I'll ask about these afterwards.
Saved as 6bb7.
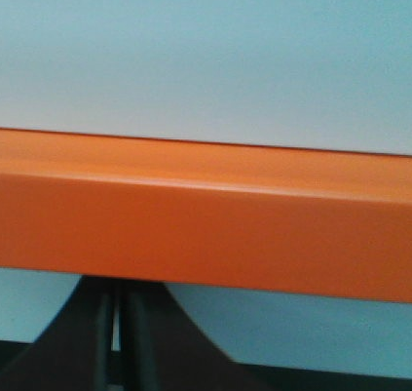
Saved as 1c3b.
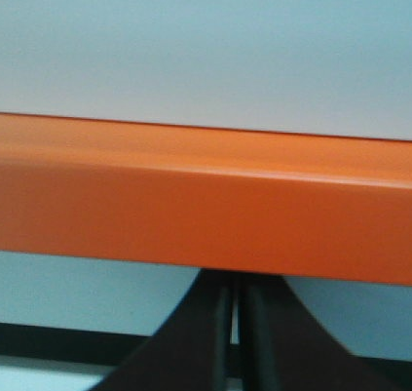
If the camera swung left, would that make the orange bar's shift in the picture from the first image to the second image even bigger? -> Yes
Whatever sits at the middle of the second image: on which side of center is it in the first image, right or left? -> Left
